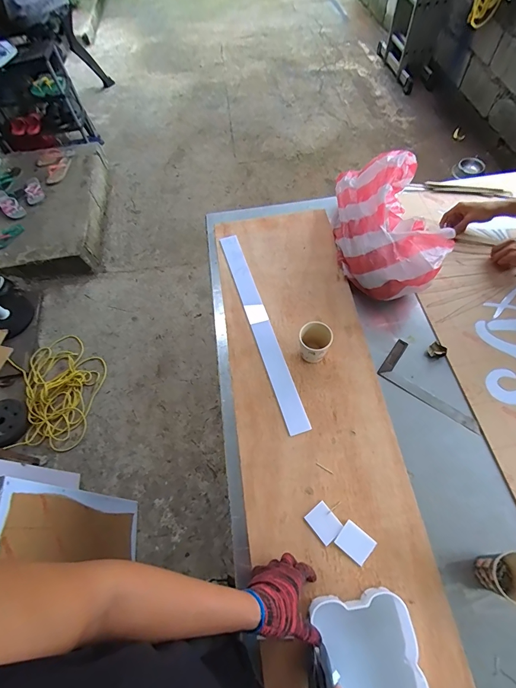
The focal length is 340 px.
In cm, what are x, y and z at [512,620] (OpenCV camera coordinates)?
(44.0, 47.8, 59.2)

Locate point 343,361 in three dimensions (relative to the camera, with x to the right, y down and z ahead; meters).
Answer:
(0.206, 0.042, 0.827)

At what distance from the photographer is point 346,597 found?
0.61 meters

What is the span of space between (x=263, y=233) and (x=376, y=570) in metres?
0.86

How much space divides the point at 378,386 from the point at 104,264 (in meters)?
1.70

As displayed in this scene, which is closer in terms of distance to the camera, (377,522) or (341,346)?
(377,522)

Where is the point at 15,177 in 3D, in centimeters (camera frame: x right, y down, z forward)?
(-135.2, -93.2, 190.9)

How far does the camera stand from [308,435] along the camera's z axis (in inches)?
29.39

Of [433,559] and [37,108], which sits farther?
[37,108]

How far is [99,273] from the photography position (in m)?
1.87

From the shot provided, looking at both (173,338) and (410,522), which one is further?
(173,338)

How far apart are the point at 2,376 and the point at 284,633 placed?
1771mm

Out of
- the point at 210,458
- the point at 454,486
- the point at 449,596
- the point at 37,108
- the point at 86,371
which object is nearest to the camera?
the point at 449,596

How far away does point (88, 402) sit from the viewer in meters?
1.59

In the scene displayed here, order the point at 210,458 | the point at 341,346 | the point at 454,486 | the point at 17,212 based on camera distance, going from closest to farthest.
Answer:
the point at 454,486, the point at 341,346, the point at 210,458, the point at 17,212

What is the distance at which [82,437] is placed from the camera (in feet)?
5.01

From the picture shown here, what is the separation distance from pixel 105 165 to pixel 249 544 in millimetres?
2336

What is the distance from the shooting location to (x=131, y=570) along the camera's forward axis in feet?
1.31

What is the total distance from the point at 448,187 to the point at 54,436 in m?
1.83

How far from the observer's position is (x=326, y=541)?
2.138 feet

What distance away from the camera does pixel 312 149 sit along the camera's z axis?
2.42 m

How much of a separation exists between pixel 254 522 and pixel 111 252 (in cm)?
176.9

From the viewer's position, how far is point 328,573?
63.1 cm
